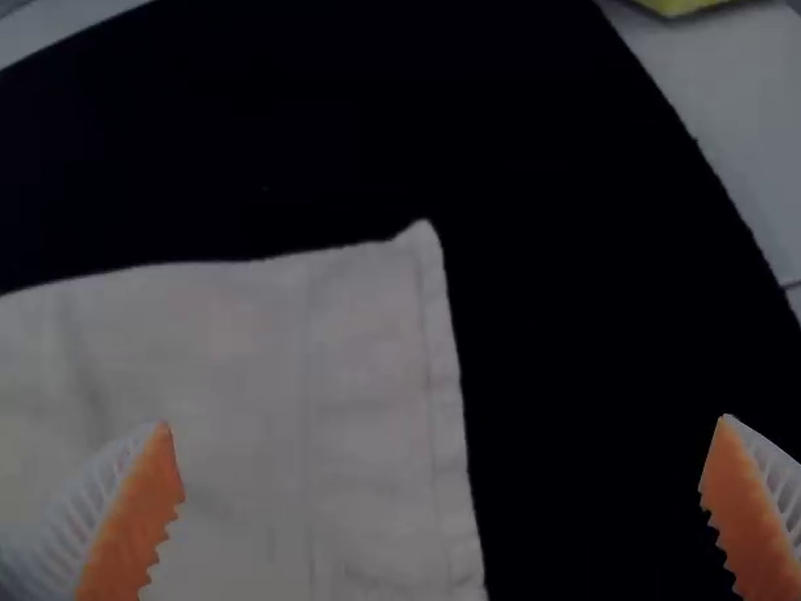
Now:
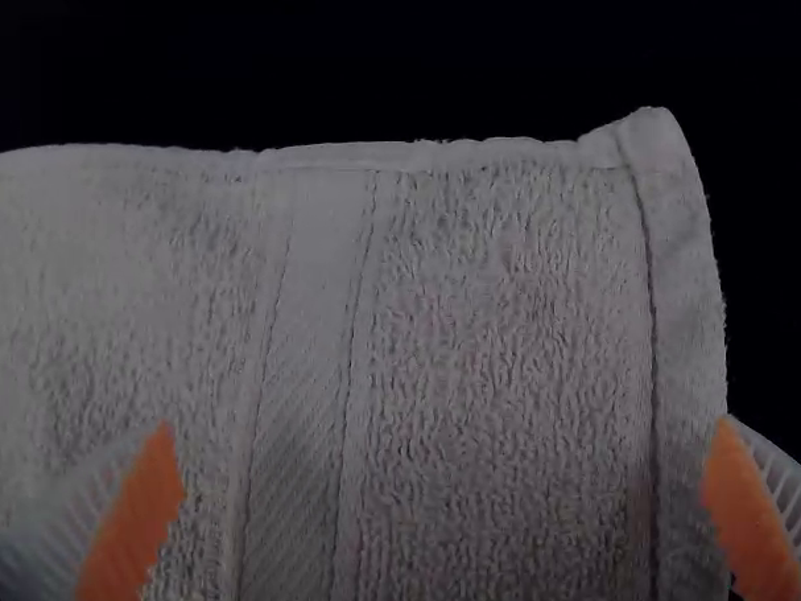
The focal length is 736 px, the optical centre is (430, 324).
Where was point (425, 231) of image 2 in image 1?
[334, 290]
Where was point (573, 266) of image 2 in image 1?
[391, 294]
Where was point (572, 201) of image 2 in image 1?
[390, 271]
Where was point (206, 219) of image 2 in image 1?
[243, 297]
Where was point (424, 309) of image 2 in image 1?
[335, 317]
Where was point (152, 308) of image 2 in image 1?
[223, 333]
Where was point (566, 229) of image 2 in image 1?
[389, 281]
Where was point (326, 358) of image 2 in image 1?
[299, 340]
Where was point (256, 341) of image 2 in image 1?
[271, 338]
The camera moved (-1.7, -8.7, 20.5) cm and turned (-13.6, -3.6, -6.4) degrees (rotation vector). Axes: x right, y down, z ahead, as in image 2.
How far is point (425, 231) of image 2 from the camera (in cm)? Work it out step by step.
Same point in image 1: (334, 290)
Lens distortion: small
Without the rotation = (334, 290) rotated by (13.6, 3.6, 6.4) degrees = (392, 102)
Parallax in y = 102 - 231 = -129 px
Pixels from centre = 102 - 324 = -222 px
Depth = (focal length * move down - pixels from centre * move ahead) / parallax = (736 * (-8.7) - (-222) * 20.5) / (-129) = (-6403.2 - (-4551)) / (-129) = -1852.2 / (-129) = 14.4 cm
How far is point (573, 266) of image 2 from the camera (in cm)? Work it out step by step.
Same point in image 1: (391, 294)
Lens distortion: small
Without the rotation = (391, 294) rotated by (13.6, 3.6, 6.4) degrees = (451, 113)
Parallax in y = 113 - 266 = -153 px
Pixels from centre = 113 - 324 = -211 px
Depth = (focal length * move down - pixels from centre * move ahead) / parallax = (736 * (-8.7) - (-211) * 20.5) / (-153) = (-6403.2 - (-4325.5)) / (-153) = -2077.7 / (-153) = 13.6 cm
